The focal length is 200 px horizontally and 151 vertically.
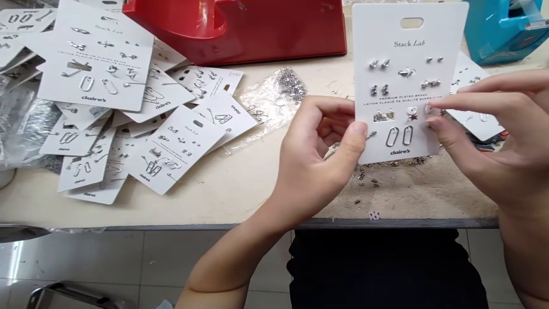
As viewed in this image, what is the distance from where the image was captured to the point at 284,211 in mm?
151

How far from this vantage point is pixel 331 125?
0.164 m

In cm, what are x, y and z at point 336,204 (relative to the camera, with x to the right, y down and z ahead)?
(7.2, 7.7, 22.6)

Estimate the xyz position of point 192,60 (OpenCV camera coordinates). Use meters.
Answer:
(-0.105, -0.170, 0.300)

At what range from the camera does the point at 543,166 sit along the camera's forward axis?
0.244ft

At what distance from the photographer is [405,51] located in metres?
0.102

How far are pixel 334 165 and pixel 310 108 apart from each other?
0.053 m

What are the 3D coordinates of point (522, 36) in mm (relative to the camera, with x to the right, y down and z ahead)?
(227, -147, 125)

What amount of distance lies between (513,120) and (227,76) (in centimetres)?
29.6

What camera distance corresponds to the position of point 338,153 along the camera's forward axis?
127mm

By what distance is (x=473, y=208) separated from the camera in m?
0.170

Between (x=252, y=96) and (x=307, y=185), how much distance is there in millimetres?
195

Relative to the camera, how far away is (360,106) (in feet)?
0.409

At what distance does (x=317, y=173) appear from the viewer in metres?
0.130

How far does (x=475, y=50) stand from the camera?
0.169 m

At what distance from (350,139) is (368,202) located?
136 mm
